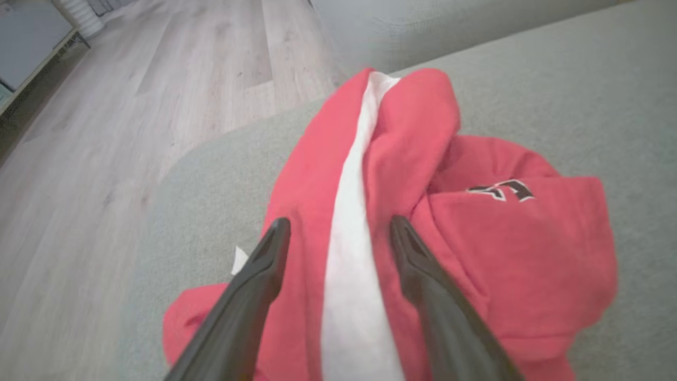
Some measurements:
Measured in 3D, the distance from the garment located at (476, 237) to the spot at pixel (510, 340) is 4 cm.
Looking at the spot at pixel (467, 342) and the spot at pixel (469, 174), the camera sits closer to the spot at pixel (467, 342).
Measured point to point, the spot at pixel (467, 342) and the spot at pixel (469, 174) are 10 cm apart.
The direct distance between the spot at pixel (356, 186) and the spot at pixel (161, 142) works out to 116 cm.
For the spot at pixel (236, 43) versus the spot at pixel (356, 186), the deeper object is the spot at pixel (236, 43).
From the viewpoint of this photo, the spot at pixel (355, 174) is 10 cm away.
